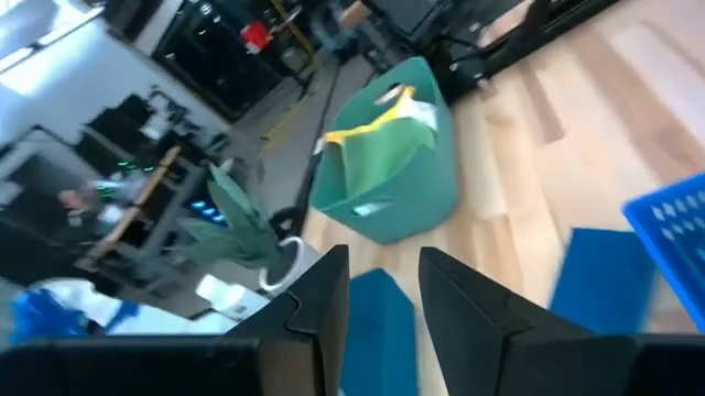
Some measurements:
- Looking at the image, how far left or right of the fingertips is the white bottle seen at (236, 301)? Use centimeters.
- Roughly 15 centimeters left.
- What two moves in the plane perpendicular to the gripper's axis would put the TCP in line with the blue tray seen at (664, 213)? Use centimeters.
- Move the gripper 23 centimeters right and 5 centimeters down.
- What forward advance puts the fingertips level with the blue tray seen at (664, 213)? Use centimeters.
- That'd be 16 centimeters.
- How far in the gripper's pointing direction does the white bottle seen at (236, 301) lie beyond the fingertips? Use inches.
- Approximately 10 inches.
